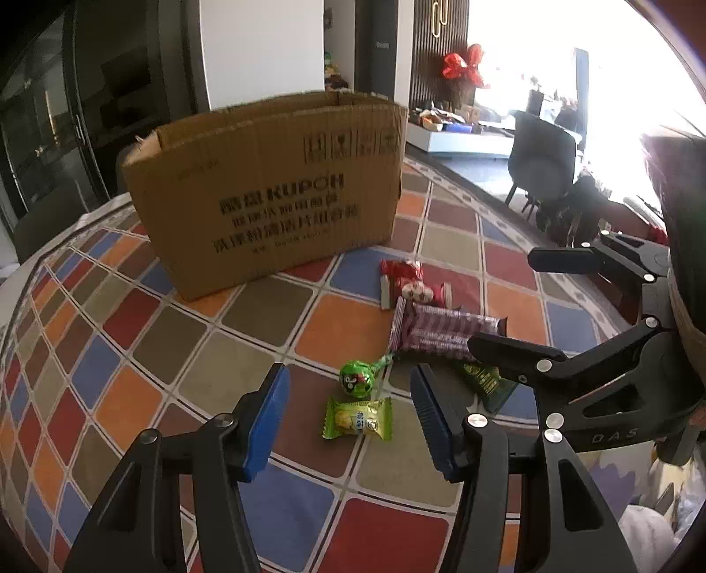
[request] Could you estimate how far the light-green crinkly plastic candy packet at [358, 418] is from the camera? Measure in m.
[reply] 0.157
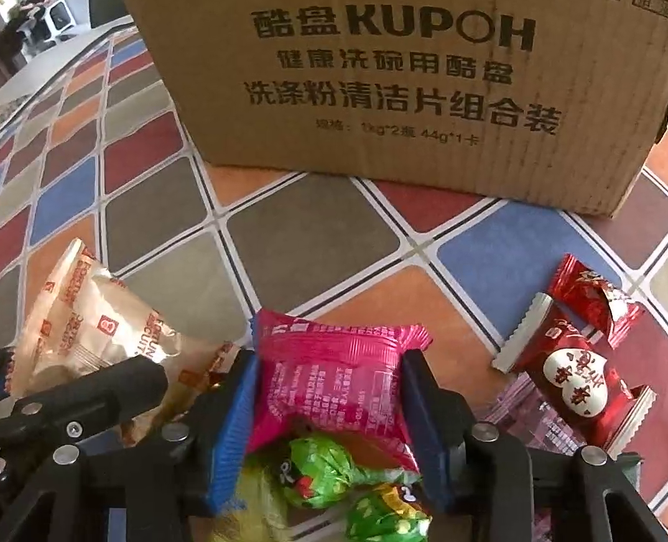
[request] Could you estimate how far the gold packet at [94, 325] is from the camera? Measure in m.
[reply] 0.113
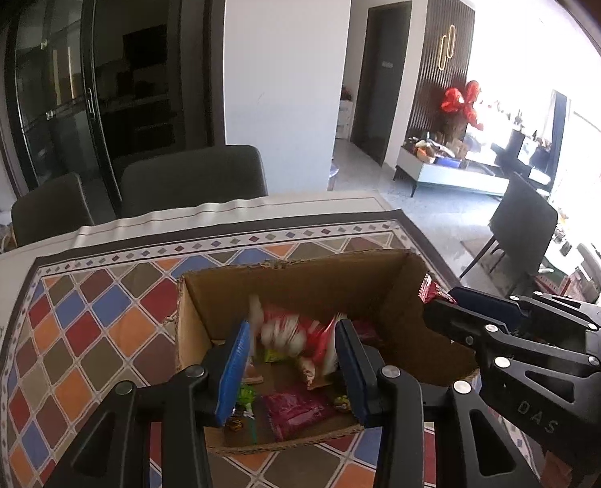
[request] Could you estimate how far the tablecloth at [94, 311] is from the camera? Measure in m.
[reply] 0.300
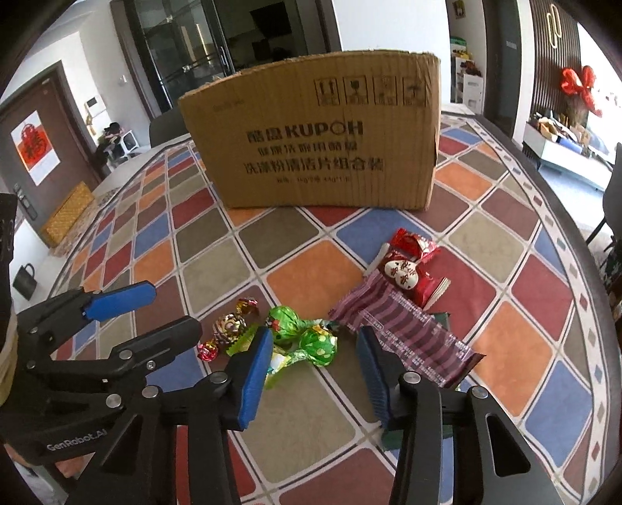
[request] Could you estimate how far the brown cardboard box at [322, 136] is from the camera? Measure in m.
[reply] 0.174
